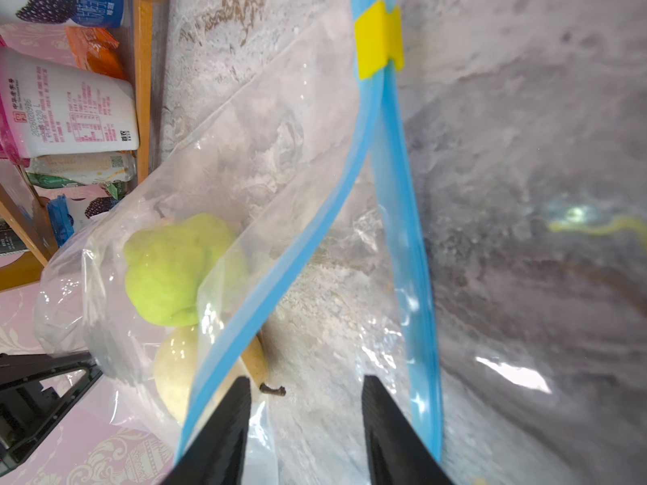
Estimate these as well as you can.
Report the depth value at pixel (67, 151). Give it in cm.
24.0 centimetres
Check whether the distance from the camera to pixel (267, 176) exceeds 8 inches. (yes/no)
No
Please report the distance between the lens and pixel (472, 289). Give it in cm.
8.2 centimetres
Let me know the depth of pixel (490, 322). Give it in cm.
8.1 centimetres
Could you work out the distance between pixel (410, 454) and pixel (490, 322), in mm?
40 millimetres
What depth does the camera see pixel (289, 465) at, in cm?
23.0 centimetres
